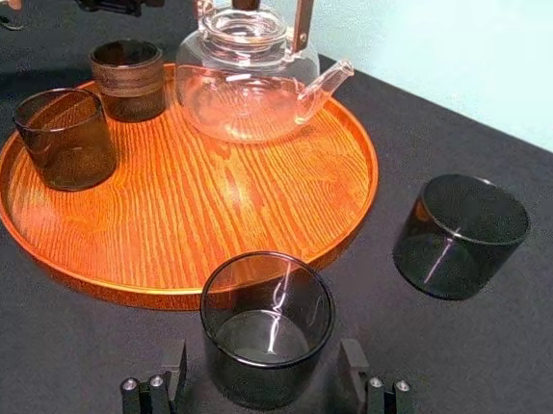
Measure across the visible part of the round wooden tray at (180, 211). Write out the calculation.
True size ≈ 31.2 cm
Opposite edges: (16, 241), (362, 127)
Size in pixels = sqrt((362 - 16)^2 + (241 - 127)^2) = 364 px
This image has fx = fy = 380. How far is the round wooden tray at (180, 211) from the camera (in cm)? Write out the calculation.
Distance from the camera = focal length * true size / size in pixels = 380 * 31.2 / 364 = 32.6 cm
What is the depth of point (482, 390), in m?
0.215
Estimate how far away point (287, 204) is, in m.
0.313
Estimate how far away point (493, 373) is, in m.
0.223
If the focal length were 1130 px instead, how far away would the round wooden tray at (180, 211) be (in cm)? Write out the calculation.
Distance from the camera = focal length * true size / size in pixels = 1130 * 31.2 / 364 = 96.9 cm
